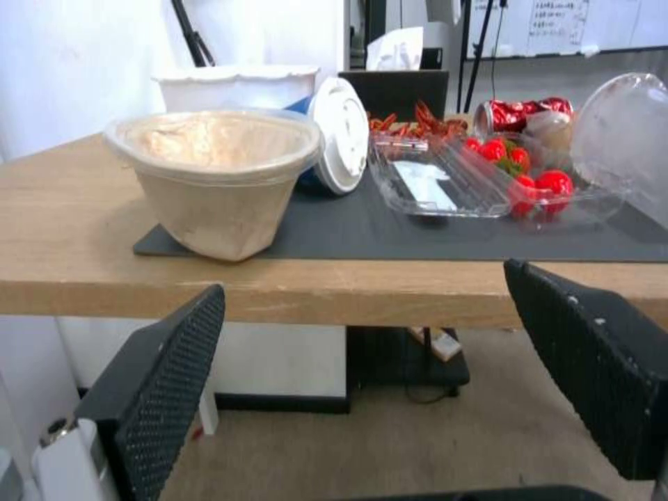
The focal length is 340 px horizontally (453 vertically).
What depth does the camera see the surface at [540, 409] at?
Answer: About 109.8 cm.
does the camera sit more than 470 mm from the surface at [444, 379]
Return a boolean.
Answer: True
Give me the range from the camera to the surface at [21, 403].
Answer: It's about 90.0 cm away.
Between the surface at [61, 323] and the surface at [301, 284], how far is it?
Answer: roughly 117.2 cm
